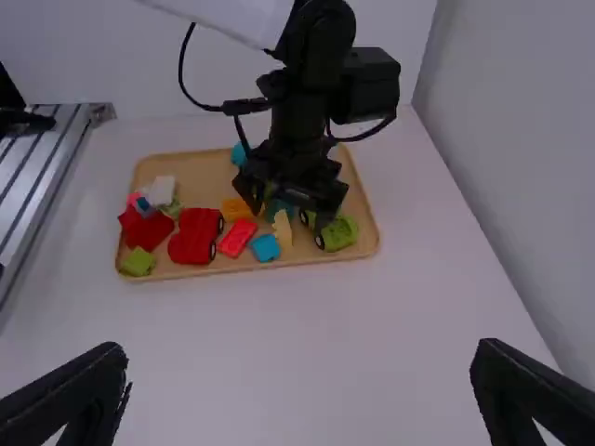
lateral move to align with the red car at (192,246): 147 millimetres left
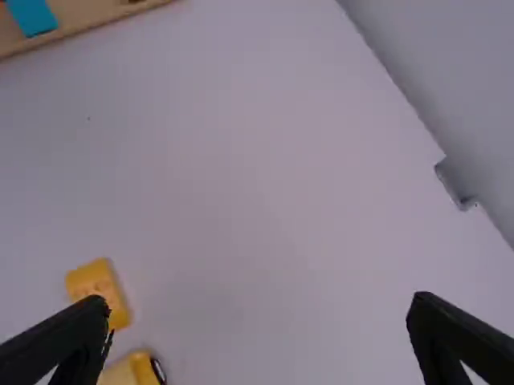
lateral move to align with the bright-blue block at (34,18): 211 millimetres left
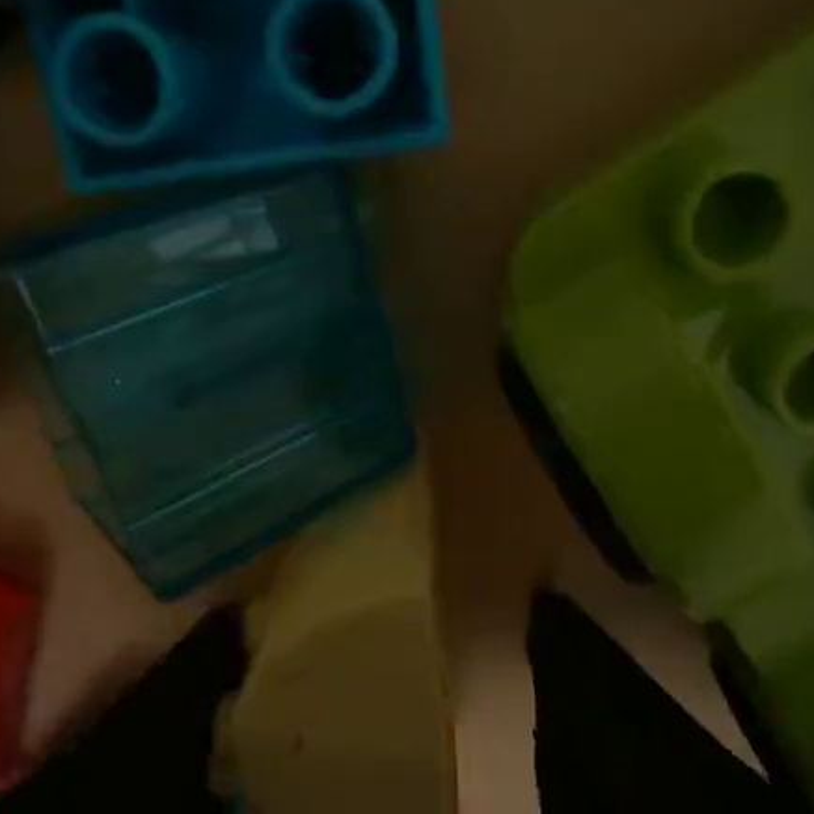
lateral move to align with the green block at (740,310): 28 millimetres right
